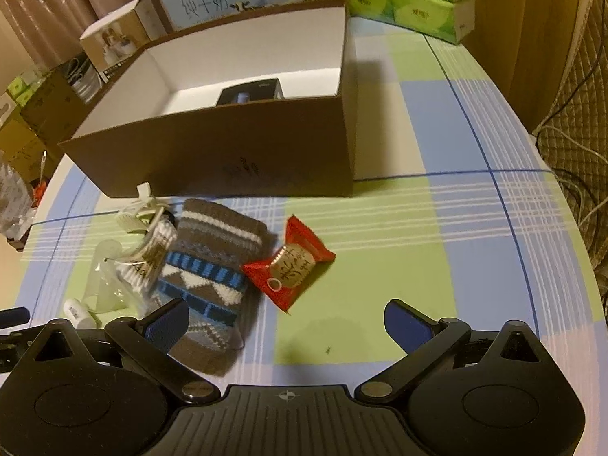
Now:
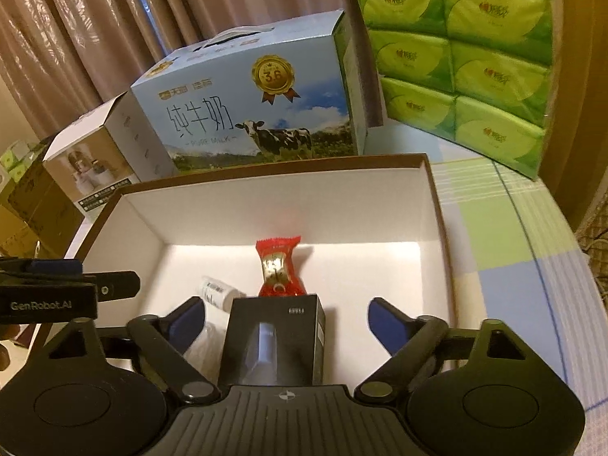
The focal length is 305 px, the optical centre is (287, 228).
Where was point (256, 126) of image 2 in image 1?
[244, 5]
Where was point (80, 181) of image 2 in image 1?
[108, 53]
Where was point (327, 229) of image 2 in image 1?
[289, 58]
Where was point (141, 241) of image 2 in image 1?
[155, 84]
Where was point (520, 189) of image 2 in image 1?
[443, 48]
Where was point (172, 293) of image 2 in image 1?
hidden
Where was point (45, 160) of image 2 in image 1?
[82, 38]
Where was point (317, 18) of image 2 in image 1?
out of view
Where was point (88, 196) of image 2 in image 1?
[112, 65]
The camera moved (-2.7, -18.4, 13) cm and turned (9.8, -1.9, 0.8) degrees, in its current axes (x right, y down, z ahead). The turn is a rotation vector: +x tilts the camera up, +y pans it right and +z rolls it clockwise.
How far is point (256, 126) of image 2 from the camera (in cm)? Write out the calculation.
In image 1: (244, 5)
Lens distortion: too large to triangulate
Estimated depth ≈ 34.9 cm
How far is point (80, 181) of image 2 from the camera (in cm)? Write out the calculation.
In image 1: (108, 53)
Lens distortion: too large to triangulate
Estimated depth ≈ 37.6 cm
